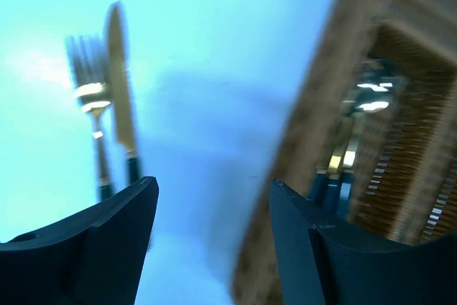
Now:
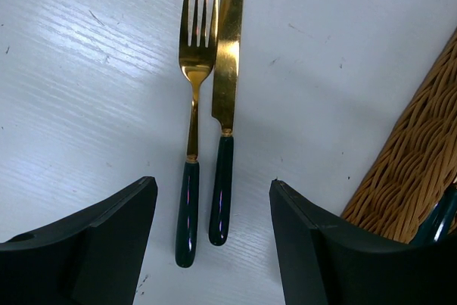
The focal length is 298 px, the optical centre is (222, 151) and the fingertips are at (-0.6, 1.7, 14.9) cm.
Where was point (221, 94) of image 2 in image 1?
[122, 123]
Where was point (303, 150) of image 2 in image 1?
[205, 160]
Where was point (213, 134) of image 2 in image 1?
[120, 157]
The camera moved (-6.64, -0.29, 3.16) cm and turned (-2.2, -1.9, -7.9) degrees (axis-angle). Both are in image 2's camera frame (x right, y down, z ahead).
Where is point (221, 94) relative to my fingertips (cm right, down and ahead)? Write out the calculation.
Same point in image 1: (122, 123)
Lens distortion: small
Without the rotation = (122, 123) rotated by (2.2, 1.9, 7.9) degrees = (138, 99)
Disparity in x = 138 - 221 = -83 px
Pixels from centre = 138 - 222 = -84 px
Depth = (focal length × move right - pixels from centre × move ahead) / disparity = (298 × (-6.64) - (-84) × 3.16) / (-83) = (-1978.72 - (-265.44)) / (-83) = -1713.28 / (-83) = 20.6 cm
Right of the camera = (x - centre x) × depth / focal length = (221 - 222) × 20.6 / 298 = -0.1 cm
Down from the camera = (y - centre y) × depth / focal length = (94 - 151) × 20.6 / 298 = -3.9 cm
Offset = (right, down, depth) - fingertips = (-0.1, -3.9, 20.6) - (-0.6, 1.7, 14.9) = (0.5, -5.6, 5.7) cm
Would closing now pinch that exact spot? no
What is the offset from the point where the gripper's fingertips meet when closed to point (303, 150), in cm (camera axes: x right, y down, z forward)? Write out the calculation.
Same point in image 1: (205, 160)
Lens distortion: small
Without the rotation = (205, 160) rotated by (2.2, 1.9, 7.9) degrees = (215, 147)
Disparity in x = 215 - 303 = -88 px
Pixels from centre = 215 - 222 = -7 px
Depth = (focal length × move right - pixels from centre × move ahead) / disparity = (298 × (-6.64) - (-7) × 3.16) / (-88) = (-1978.72 - (-22.12)) / (-88) = -1956.6 / (-88) = 22.2 cm
Right of the camera = (x - centre x) × depth / focal length = (303 - 222) × 22.2 / 298 = 6.0 cm
Down from the camera = (y - centre y) × depth / focal length = (150 - 151) × 22.2 / 298 = -0.1 cm
Offset = (right, down, depth) - fingertips = (6.0, -0.1, 22.2) - (-0.6, 1.7, 14.9) = (6.6, -1.8, 7.3) cm
Would closing now pinch that exact spot? no
